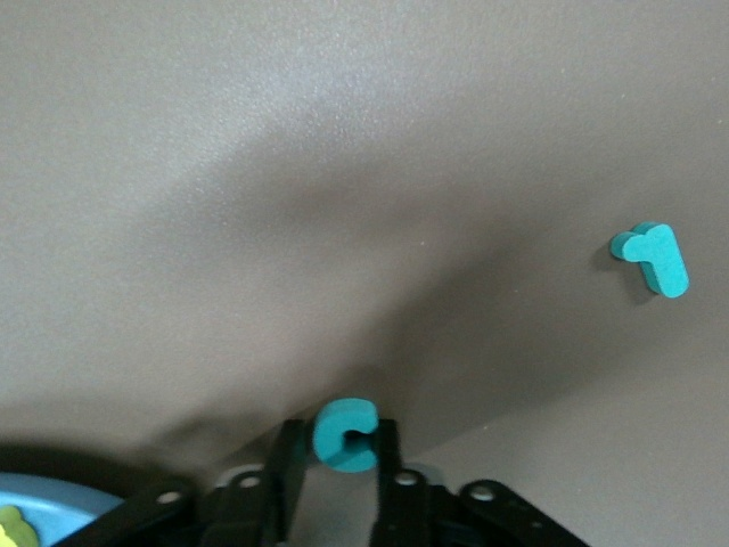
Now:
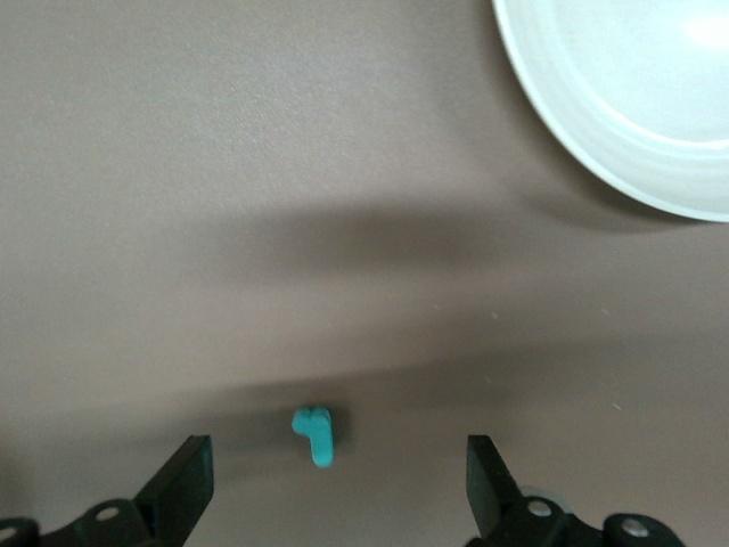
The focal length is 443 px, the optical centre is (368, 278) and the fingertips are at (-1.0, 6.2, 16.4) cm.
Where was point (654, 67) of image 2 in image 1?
out of view
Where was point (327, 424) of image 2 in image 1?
[673, 240]
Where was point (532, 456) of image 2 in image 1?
out of view
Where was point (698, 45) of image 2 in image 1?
out of view
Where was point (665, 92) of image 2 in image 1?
out of view
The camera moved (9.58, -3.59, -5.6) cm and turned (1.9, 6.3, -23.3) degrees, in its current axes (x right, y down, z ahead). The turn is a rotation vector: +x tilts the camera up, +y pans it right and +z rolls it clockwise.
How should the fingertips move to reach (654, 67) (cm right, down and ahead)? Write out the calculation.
Match in image 1: out of view, so can't triangulate
Depth by eye ≈ 16.9 cm
Right of the camera ≈ 11.1 cm
Down from the camera ≈ -8.1 cm
From the fingertips = (right, down, depth) - fingertips = (11.1, -8.1, 16.9) - (-1.0, 6.2, 16.4) = (12.1, -14.3, 0.5) cm
Between the fingers? no
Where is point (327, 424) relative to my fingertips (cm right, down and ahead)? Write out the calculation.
Match in image 1: (673, 240)
Lens distortion: small
With the camera's turn undone = (673, 240) rotated by (-1.9, -6.3, 23.3) degrees = (596, 363)
Disparity in x = 596 - 327 = 269 px
Pixels from centre = 596 - 368 = 228 px
Depth = (focal length × move right - pixels from centre × move ahead) / disparity = (443 × 9.58 - 228 × (-5.6)) / 269 = (4243.94 - (-1276.8)) / 269 = 5520.74 / 269 = 20.5 cm
Right of the camera = (x - centre x) × depth / focal length = (327 - 368) × 20.5 / 443 = -1.9 cm
Down from the camera = (y - centre y) × depth / focal length = (424 - 278) × 20.5 / 443 = 6.8 cm
From the fingertips = (right, down, depth) - fingertips = (-1.9, 6.8, 20.5) - (-1.0, 6.2, 16.4) = (-0.9, 0.6, 4.1) cm
Between the fingers? no
